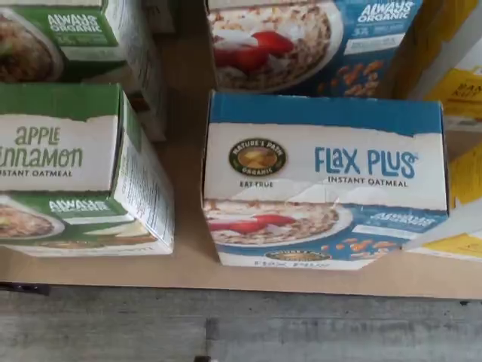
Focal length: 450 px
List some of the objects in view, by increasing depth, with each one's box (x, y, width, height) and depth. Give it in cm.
- blue oatmeal box: [203, 93, 245, 177]; 22.7 cm
- green oatmeal box: [0, 83, 173, 174]; 23.0 cm
- green oatmeal box: [0, 0, 166, 141]; 28.7 cm
- blue oatmeal box: [208, 0, 215, 97]; 29.7 cm
- yellow box: [404, 143, 78, 119]; 31.6 cm
- yellow box: [378, 0, 104, 131]; 35.6 cm

